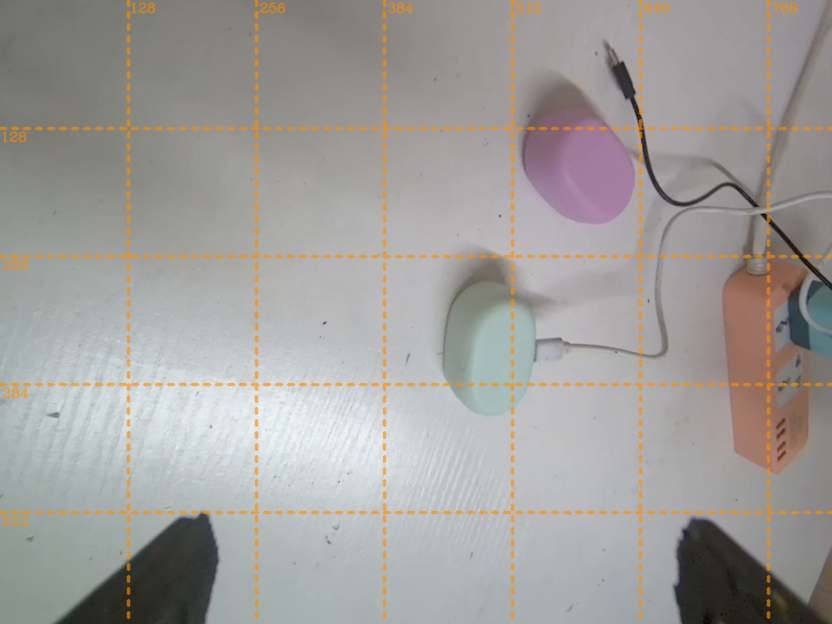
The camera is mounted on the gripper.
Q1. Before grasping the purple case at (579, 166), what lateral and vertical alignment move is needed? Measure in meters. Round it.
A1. Slide 0.06 m to the right and 0.03 m up.

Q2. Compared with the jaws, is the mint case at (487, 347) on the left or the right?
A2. I'm going with right.

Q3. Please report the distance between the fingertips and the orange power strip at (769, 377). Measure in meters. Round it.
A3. I estimate 0.34 m.

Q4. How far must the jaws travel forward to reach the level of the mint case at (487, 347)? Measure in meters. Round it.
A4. 0.13 m more.

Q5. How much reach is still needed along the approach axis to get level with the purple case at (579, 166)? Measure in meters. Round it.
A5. Estimated 0.15 m.

